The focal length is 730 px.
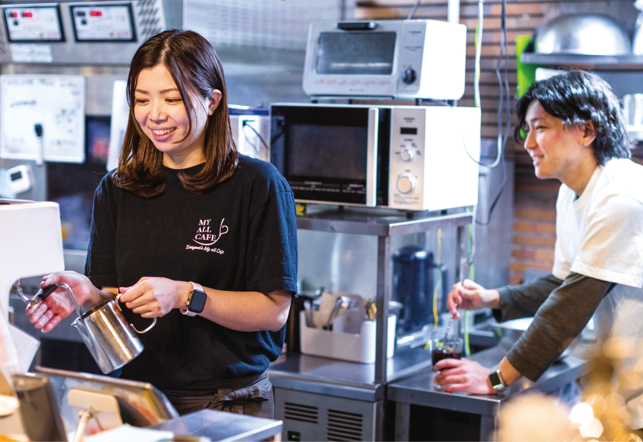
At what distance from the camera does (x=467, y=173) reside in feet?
8.70

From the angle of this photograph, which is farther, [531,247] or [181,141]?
[531,247]

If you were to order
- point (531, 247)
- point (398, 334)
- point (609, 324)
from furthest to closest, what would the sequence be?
point (531, 247), point (398, 334), point (609, 324)

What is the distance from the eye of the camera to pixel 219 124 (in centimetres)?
165

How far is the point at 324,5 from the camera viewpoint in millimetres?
3750

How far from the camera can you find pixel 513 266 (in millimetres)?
3930

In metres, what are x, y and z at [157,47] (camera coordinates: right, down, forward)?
(-0.35, -0.37, 1.55)

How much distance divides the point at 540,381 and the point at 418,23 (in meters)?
1.30

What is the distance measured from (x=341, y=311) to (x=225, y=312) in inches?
48.4

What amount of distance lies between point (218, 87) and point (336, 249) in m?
1.67

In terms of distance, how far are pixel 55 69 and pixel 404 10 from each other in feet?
6.11

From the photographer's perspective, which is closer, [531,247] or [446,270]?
[446,270]

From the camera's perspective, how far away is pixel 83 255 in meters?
3.32

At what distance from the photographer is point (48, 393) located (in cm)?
113

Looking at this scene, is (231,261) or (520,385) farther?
(520,385)

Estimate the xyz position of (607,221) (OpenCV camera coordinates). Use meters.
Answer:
(0.80, 0.00, 2.04)

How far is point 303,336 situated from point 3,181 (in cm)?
183

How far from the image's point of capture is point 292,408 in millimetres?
2480

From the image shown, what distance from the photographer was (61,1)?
130 inches

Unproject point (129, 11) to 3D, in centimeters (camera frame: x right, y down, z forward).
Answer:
(-83, -91, 314)

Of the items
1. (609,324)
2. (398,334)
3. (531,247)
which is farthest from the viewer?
(531,247)

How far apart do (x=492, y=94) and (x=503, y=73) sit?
13cm

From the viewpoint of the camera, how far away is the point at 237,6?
10.5 feet
